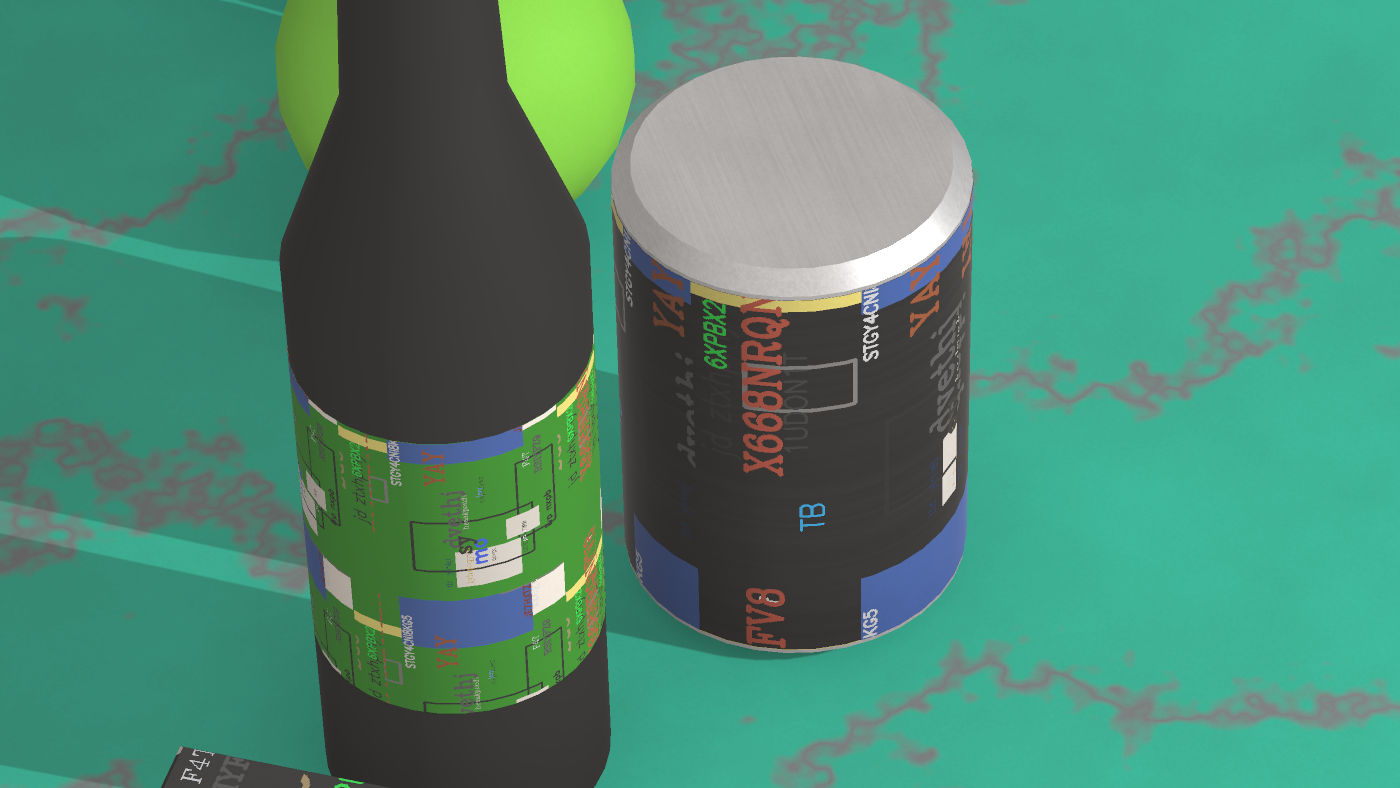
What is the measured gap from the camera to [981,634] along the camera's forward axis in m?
1.198

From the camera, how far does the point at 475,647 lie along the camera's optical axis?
1117 mm

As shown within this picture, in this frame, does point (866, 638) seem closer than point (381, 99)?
No

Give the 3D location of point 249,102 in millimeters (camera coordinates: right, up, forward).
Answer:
(-107, 69, 1331)

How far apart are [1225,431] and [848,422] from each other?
13.0 centimetres

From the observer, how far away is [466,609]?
1.109m

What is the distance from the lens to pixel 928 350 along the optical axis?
1146 millimetres

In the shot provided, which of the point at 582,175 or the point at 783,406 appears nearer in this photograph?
the point at 783,406

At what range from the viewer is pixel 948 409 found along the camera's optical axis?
1.166m

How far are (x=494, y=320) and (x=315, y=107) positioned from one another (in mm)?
205

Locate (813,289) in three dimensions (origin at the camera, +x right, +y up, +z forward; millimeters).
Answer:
(23, 21, 1120)

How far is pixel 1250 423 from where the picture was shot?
1244 mm

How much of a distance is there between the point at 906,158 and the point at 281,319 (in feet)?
0.631

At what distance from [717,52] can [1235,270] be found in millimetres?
143

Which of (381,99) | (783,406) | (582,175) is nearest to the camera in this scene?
(381,99)

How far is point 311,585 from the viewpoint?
113.5 centimetres

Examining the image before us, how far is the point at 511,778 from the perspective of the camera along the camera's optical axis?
3.758 feet

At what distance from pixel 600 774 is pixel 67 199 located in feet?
0.735

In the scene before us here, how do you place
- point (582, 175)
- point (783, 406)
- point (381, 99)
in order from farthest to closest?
point (582, 175) > point (783, 406) > point (381, 99)

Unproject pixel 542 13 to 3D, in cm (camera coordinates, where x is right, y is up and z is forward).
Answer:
(-3.5, 8.5, 124.7)

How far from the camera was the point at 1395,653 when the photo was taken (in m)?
1.192

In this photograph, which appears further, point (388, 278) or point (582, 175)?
point (582, 175)

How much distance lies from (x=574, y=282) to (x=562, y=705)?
0.107 metres
